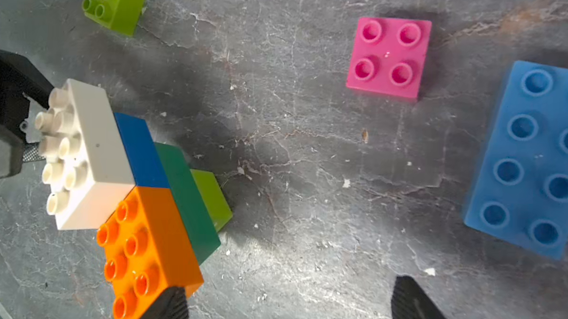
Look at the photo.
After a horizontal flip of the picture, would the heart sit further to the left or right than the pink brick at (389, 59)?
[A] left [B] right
B
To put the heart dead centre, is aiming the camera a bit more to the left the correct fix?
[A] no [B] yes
B
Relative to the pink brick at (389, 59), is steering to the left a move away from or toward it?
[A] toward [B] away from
B
